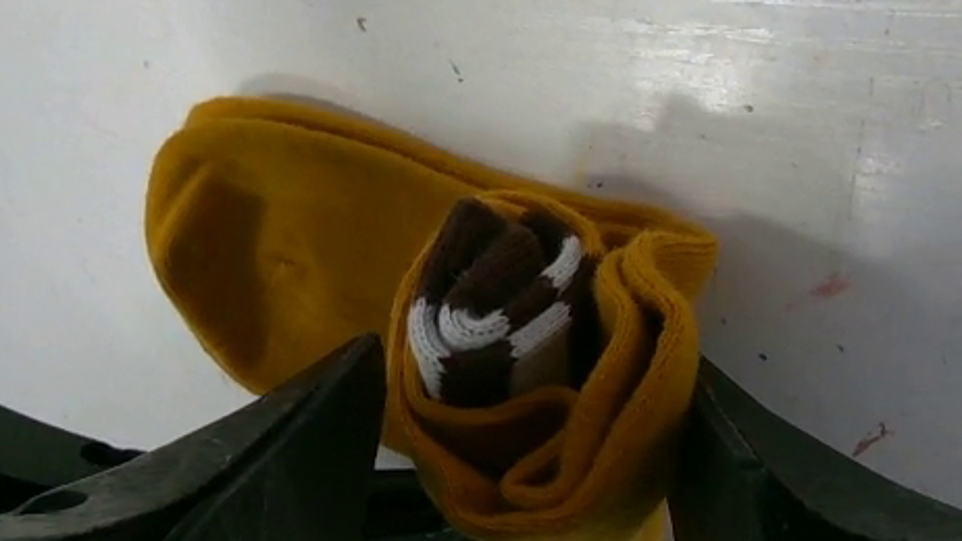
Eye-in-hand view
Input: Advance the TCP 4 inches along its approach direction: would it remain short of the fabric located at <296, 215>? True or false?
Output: false
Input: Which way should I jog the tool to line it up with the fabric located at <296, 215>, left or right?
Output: Left, that's it.
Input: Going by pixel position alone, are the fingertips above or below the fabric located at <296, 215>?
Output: In the photo, the fingertips are below the fabric located at <296, 215>.
